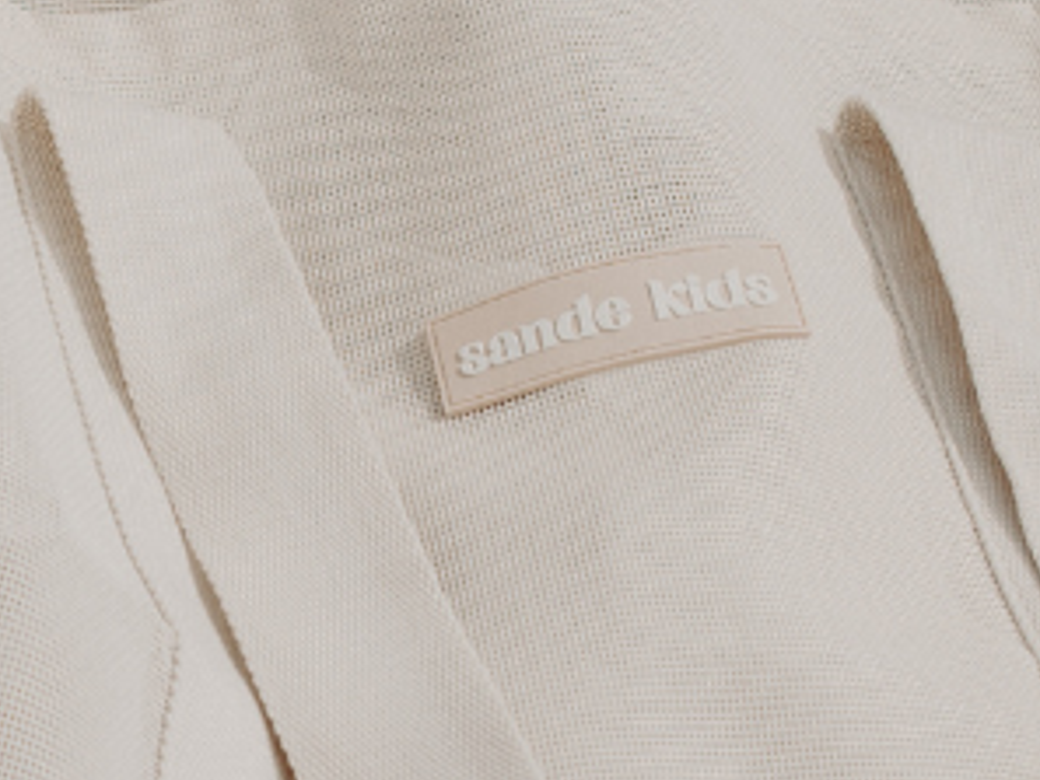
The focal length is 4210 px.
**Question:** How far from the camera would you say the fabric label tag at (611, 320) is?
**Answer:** 34.8 in.

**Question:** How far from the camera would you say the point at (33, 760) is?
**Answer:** 31.7 in.

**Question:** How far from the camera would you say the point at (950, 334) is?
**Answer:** 36.3 in.

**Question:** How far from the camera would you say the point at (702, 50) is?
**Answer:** 36.1 in.

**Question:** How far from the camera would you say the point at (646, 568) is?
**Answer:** 33.9 in.

